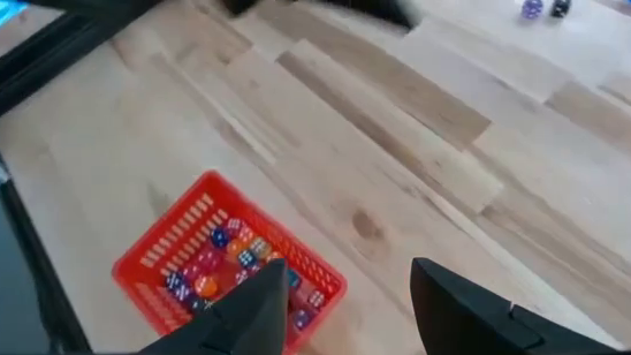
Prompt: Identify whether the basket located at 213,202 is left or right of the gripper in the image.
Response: left

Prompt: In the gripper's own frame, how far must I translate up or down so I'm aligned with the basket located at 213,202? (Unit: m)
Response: 0.055 down

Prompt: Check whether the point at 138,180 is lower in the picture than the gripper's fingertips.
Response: No.

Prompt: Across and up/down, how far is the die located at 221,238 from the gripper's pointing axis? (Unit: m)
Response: 0.099 to the left and 0.087 down

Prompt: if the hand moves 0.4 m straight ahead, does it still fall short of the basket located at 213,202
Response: No.

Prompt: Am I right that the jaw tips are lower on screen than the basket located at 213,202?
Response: Yes.

